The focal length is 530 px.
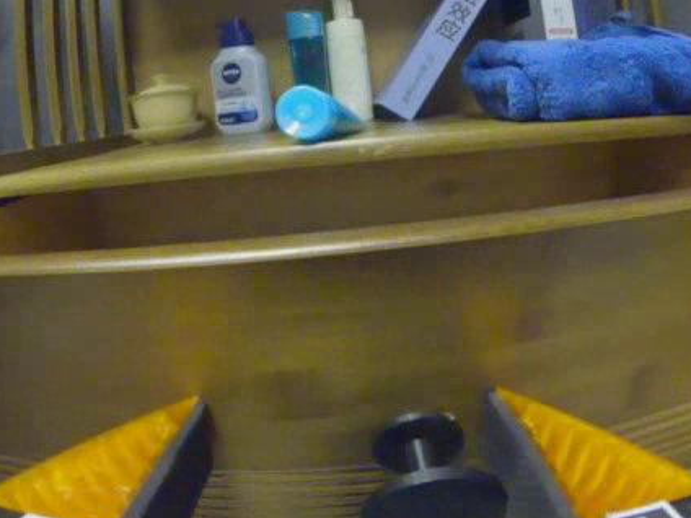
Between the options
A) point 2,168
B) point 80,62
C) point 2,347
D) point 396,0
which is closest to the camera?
point 2,347

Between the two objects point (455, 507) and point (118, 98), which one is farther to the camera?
point (118, 98)

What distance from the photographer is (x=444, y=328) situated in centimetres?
14.8

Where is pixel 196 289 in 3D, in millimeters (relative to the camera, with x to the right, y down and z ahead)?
(-40, 10, 141)

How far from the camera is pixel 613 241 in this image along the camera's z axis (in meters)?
0.142

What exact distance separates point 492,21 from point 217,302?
0.534m

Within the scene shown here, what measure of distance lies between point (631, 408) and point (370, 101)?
463mm

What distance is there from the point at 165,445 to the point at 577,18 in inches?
19.44

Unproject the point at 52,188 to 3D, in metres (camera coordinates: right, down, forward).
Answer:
(-0.184, -0.047, 0.297)

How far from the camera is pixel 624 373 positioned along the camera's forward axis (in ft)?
0.519

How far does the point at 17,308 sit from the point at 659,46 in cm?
36.7

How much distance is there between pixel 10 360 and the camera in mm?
148

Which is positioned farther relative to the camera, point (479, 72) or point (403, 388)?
point (479, 72)

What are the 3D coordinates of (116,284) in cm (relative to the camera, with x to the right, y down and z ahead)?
(-6.4, 0.9, 14.0)

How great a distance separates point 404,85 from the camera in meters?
0.439

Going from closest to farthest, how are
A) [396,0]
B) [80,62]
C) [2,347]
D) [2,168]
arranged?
[2,347]
[2,168]
[80,62]
[396,0]

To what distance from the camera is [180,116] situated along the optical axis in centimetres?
51.3

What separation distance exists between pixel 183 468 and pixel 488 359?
92 mm

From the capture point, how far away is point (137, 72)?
1.915 ft

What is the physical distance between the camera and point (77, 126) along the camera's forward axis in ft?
1.559

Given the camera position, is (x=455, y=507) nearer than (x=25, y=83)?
Yes

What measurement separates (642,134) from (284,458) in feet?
0.931

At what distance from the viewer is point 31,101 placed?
1.238 feet
